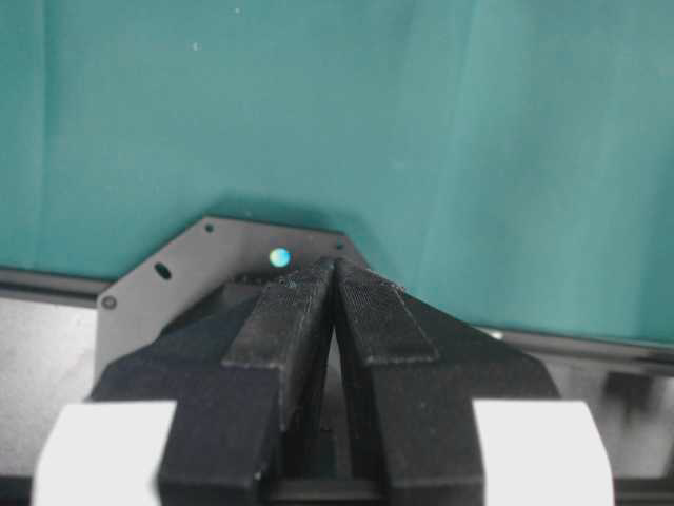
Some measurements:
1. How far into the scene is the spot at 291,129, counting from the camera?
Approximately 39.1 centimetres
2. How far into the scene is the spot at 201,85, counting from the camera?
Approximately 38.1 centimetres
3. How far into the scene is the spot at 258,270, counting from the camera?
Approximately 40.3 centimetres
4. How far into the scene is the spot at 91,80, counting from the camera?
Approximately 37.7 centimetres
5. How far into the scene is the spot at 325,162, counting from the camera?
Approximately 39.9 centimetres
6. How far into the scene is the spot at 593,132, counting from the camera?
Approximately 40.1 centimetres
